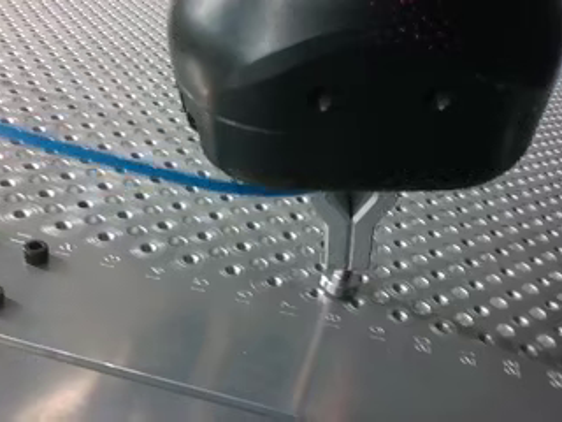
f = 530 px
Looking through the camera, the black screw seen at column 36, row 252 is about 8.7 inches away.
